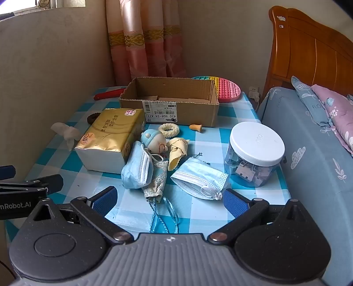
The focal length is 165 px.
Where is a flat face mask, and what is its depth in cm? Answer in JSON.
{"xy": [198, 179], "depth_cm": 23.9}
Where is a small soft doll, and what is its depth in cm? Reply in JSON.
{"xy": [154, 141], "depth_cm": 28.9}
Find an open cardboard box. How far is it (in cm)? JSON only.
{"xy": [183, 114], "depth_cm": 36.0}
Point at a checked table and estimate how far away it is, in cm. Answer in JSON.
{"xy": [198, 141], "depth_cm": 34.4}
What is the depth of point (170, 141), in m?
0.316
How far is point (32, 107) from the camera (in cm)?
28.7
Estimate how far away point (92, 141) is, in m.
0.261
